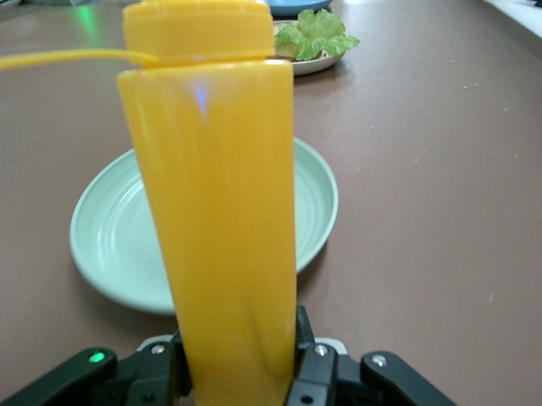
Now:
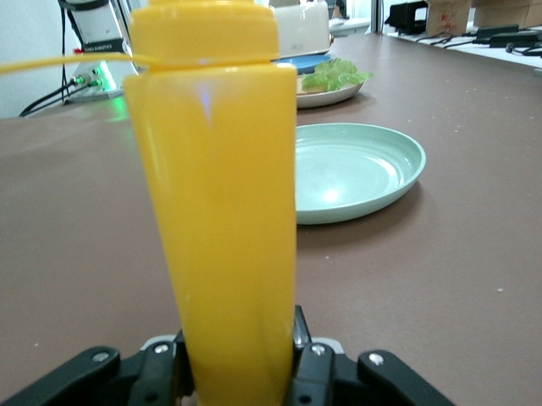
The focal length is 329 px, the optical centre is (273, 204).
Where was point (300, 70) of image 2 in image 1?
[292, 8]
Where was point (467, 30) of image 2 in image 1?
out of view
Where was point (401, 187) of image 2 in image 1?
hidden
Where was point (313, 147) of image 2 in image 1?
hidden
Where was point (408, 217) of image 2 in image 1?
hidden
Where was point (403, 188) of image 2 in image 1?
hidden
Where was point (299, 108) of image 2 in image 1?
hidden
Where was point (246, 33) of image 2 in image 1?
moved
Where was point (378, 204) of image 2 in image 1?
hidden
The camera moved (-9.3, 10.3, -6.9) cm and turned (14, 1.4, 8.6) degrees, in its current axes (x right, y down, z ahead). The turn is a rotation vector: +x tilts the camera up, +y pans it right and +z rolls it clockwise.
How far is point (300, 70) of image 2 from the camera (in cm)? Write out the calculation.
Same point in image 1: (292, 8)
Lens distortion: small
Corrected for the turn = (292, 8) rotated by (-14, -1.4, -8.6) degrees = (262, 105)
Shift in x = 262 - 300 = -38 px
Pixels from centre = 262 - 273 = -11 px
Depth = (focal length * move right - pixels from centre * move ahead) / shift = (329 * (-9.3) - (-11) * (-6.9)) / (-38) = (-3059.7 - 75.9) / (-38) = -3135.6 / (-38) = 82.5 cm
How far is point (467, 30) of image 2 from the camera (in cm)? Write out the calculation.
Same point in image 1: out of view, so can't triangulate
Depth by eye: about 118.4 cm
